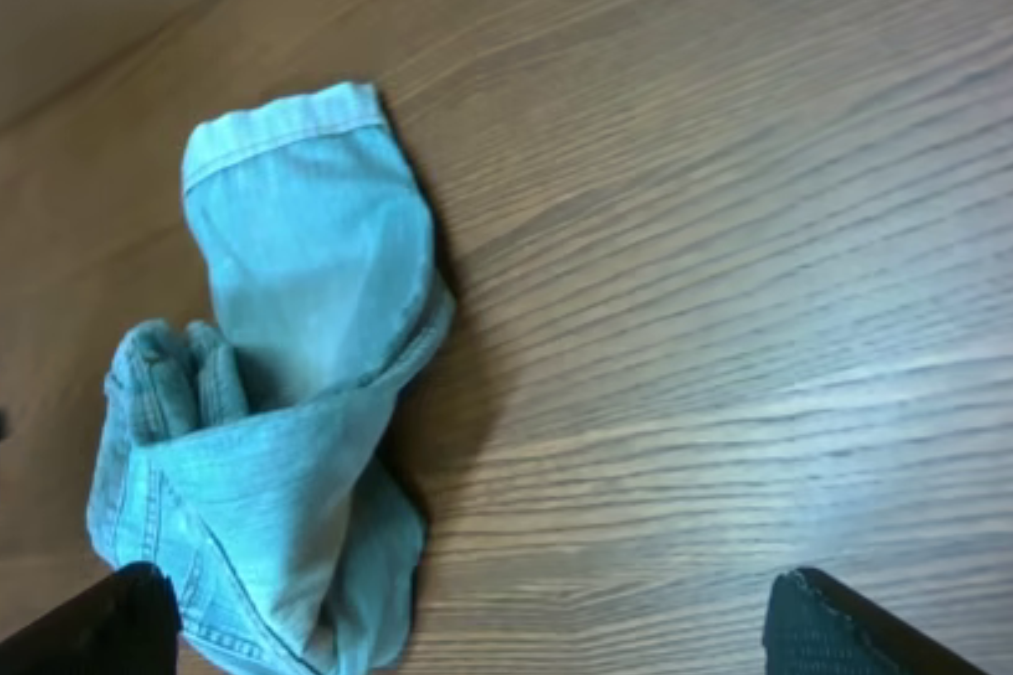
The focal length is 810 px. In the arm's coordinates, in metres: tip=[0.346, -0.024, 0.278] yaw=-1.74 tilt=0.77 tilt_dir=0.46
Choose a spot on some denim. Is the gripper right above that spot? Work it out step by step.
Denim: pixel (247, 495)
Spot straight below the gripper: (805, 496)
Gap right in the picture: about -0.208 m
Gap up in the picture: about -0.002 m
Picture right, in the arm's axes = (cos(yaw), sin(yaw)) = (cos(-1.74), sin(-1.74)) = (-0.168, -0.986)
Picture up, in the arm's axes = (-sin(yaw), cos(yaw)) = (0.986, -0.168)
Move = gap right * picture right + gap up * picture up = -0.208 * (-0.168, -0.986) + (-0.002) * (0.986, -0.168) = (0.033, 0.205) m
Goal = tip + move = (0.346, -0.024) + (0.033, 0.205) = (0.379, 0.181) m
Distance to move = sqrt(0.033^2 + 0.205^2) = 0.208 m
Lined up (within 0.02 m)? 0.208 >= 0.02, so no
